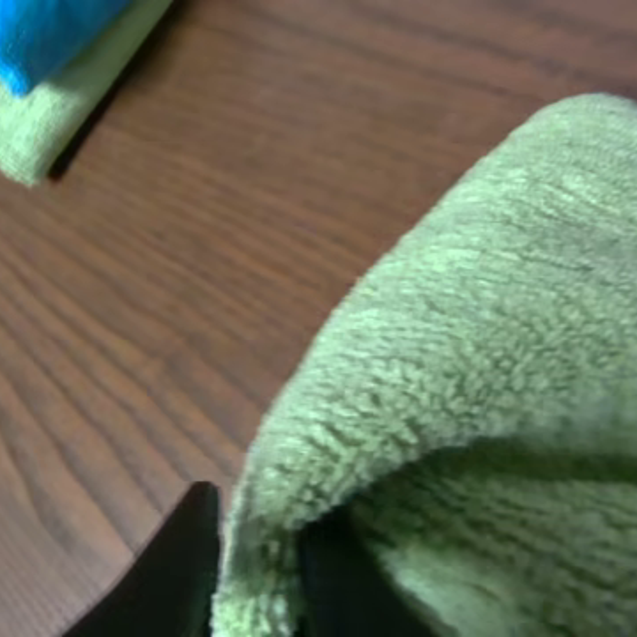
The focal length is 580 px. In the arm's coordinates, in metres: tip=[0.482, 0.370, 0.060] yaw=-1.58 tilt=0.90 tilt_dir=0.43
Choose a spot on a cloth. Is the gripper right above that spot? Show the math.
Cloth: at (549, 406)
Going straight down, the gripper lands at: (370, 530)
Gap right in the image ≈ 0.047 m
Gap up in the image ≈ 0.021 m
Image right, in the arm's axes = (cos(yaw), sin(yaw)) = (cos(-1.58), sin(-1.58)) = (-0.009, -1.000)
Image up, in the arm's axes = (-sin(yaw), cos(yaw)) = (1.000, -0.009)
Move = gap right × image right + gap up × image up = 0.047 × (-0.009, -1.000) + 0.021 × (1.000, -0.009) = (0.021, -0.047) m
New position = tip + move = (0.482, 0.370) + (0.021, -0.047) = (0.503, 0.323) m
Distance to move = √(0.021² + (-0.047)²) = 0.051 m
Lined up (within 0.02 m)? 0.051 ≥ 0.02, so no
